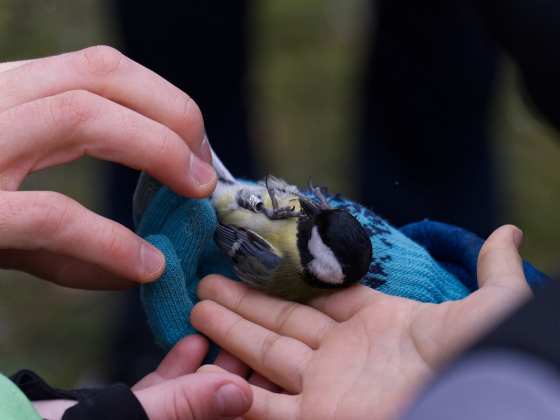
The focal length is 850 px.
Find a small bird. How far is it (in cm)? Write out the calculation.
Pixel: (288, 237)
Opposite edges: (209, 198), (364, 276)
Span in the image = sqrt((364 - 209)^2 + (276 - 198)^2) = 174 px
True span ≈ 7.5 cm
Depth = focal length * true span / span in the image = 850 * 7.5 / 174 = 36.6 cm
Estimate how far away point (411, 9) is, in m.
0.448
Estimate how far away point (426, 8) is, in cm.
43.8
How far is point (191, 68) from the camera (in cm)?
46.6
